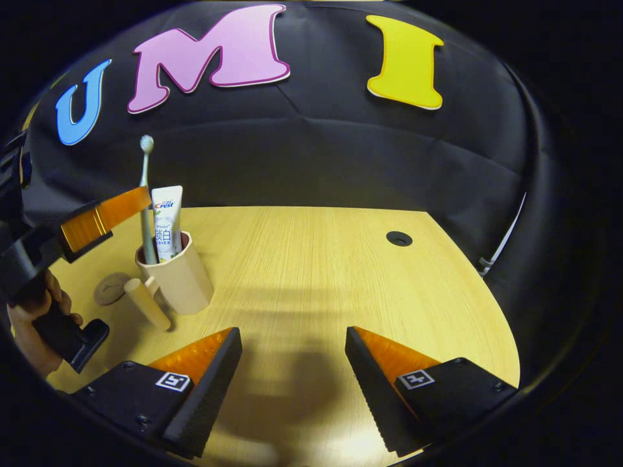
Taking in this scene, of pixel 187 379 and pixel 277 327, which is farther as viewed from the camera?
pixel 277 327

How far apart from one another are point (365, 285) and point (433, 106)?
1.435 ft

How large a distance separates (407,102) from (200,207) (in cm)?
58.5

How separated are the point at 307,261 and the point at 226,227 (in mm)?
209

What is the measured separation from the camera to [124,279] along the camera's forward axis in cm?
25.6

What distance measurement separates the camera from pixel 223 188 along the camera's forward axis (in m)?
0.47

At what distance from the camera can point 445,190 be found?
449 mm

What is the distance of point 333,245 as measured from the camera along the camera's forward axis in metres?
0.38

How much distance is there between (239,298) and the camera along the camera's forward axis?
259 mm

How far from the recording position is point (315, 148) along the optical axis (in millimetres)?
400

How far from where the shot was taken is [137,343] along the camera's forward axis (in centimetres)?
16.3

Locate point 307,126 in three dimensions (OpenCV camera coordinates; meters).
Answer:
(-0.002, -0.240, 0.364)

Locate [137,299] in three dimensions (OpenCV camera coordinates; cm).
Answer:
(-17.2, 7.5, 14.4)

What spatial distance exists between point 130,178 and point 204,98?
34.2cm

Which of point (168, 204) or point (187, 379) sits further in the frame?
point (168, 204)

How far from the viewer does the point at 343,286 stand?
288mm

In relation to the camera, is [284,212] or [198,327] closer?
[198,327]

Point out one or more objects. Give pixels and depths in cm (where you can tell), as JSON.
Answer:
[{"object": "toothbrush", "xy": [146, 231], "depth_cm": 18.0}, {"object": "beige cup", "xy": [180, 279], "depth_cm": 19.8}, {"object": "wooden desktop", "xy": [329, 273], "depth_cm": 31.1}, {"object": "round coaster", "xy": [109, 288]}]
